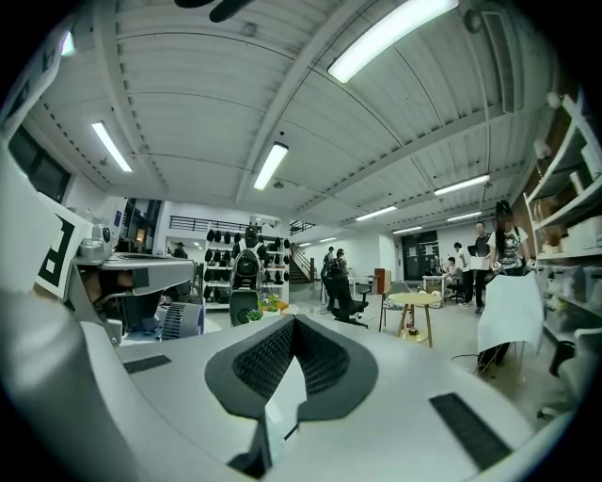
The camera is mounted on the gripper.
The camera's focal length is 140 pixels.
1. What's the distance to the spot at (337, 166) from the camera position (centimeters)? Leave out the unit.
238.4
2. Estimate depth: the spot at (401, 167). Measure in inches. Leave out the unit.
83.9
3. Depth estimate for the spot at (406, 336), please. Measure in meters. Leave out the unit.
1.146
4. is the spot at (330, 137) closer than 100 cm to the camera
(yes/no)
no
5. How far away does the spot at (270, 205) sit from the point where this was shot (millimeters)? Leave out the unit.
4110
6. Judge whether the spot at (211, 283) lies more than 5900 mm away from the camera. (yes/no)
no
